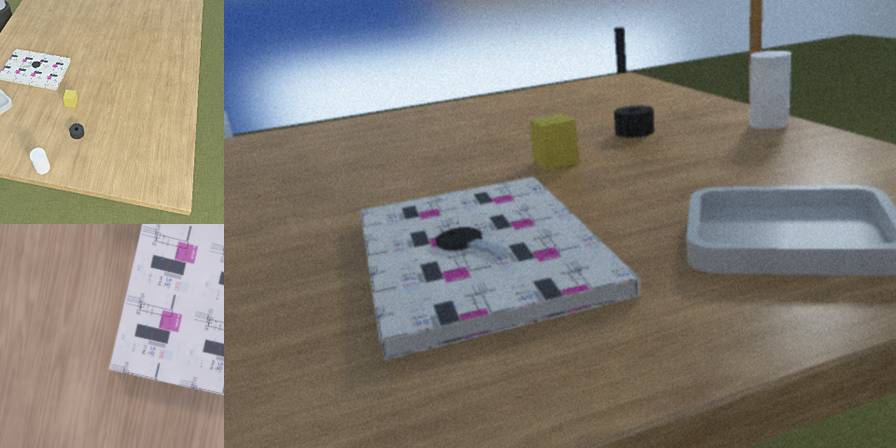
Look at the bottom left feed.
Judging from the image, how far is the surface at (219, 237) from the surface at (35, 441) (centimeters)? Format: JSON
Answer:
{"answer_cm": 20.8}
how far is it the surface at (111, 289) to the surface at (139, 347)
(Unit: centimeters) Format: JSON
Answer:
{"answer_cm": 5.0}
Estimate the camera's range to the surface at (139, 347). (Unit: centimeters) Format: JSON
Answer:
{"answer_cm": 30.7}
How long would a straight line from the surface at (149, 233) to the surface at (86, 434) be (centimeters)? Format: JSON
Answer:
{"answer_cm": 16.0}
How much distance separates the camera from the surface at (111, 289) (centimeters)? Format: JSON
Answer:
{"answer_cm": 31.8}
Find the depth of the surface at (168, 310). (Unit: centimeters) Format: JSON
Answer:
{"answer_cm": 30.5}
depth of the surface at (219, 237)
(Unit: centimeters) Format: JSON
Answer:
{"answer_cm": 30.2}
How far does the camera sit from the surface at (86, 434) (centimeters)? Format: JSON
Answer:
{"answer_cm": 32.1}
